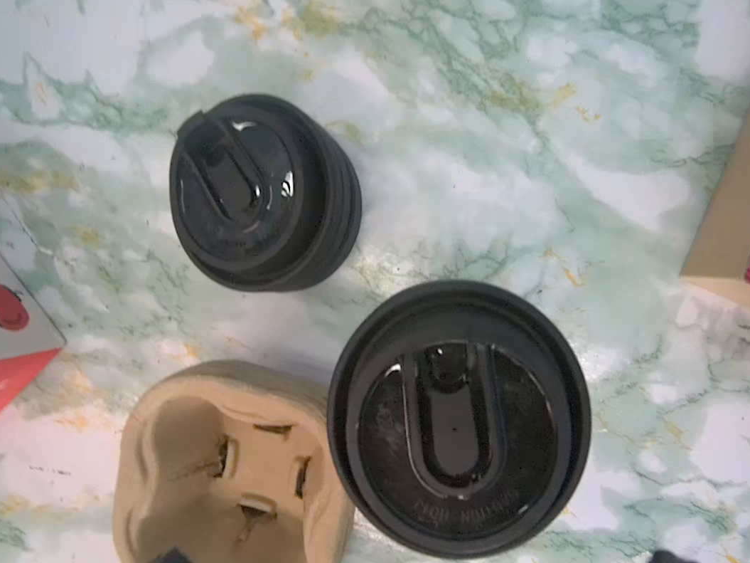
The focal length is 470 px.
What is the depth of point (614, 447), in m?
0.264
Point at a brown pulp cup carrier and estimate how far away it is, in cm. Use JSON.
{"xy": [227, 483], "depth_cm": 25.2}
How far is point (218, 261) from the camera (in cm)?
22.2
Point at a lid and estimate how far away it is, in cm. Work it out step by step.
Pixel: (459, 400)
Edges: (328, 419), (589, 419)
Size in pixels = 589 - 328 = 261 px
Actual size ≈ 8.6 cm
Depth = focal length × actual size / size in pixels = 470 × 8.6 / 261 = 15.5 cm
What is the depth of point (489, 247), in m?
0.262
